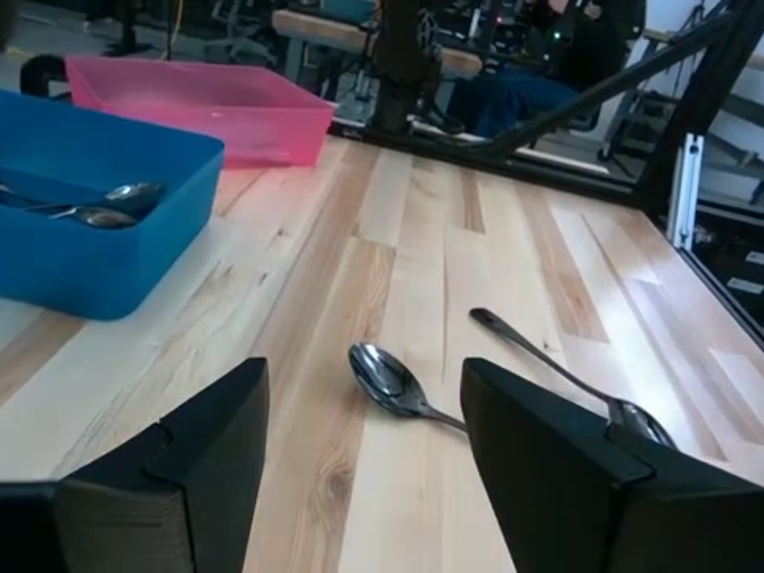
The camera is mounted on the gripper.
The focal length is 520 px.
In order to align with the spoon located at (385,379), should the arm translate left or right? right
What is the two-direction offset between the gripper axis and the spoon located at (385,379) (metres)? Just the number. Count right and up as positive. (0.03, -0.09)
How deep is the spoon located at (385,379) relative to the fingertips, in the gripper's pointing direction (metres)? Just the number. 0.16
